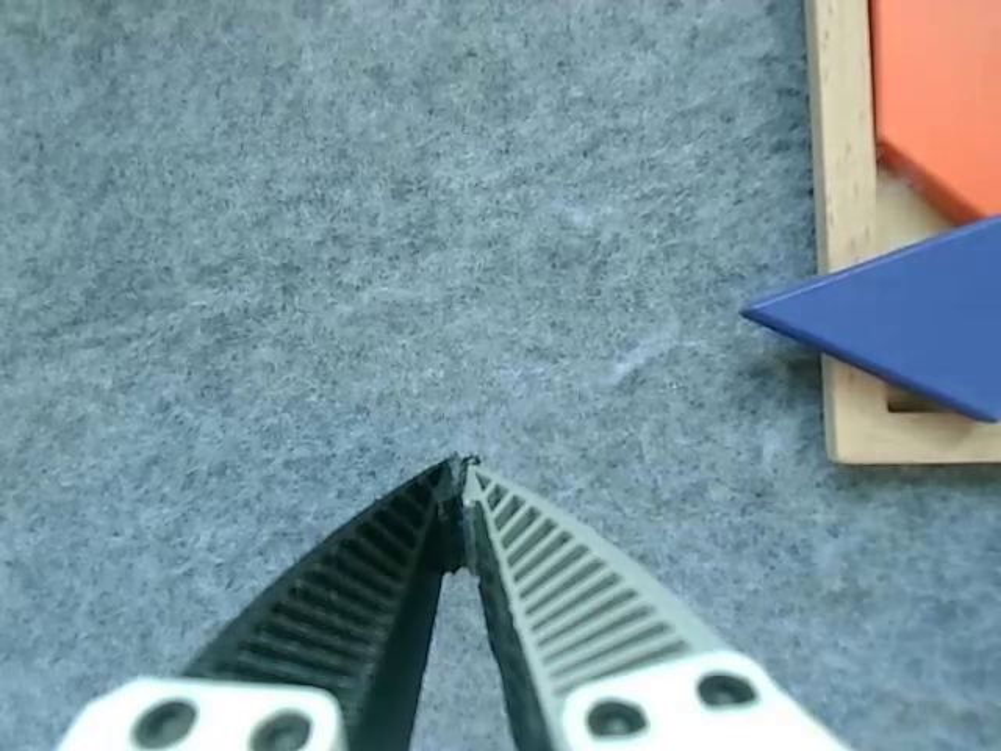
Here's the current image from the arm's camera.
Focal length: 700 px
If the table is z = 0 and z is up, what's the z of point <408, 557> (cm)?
Approximately 5.6 cm
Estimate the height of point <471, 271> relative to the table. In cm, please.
Approximately 0.0 cm
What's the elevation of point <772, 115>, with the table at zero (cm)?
Approximately 0.0 cm
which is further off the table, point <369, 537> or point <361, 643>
Point <361, 643>
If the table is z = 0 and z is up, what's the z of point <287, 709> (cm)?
Approximately 8.9 cm
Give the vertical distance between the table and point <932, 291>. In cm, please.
Approximately 1.7 cm
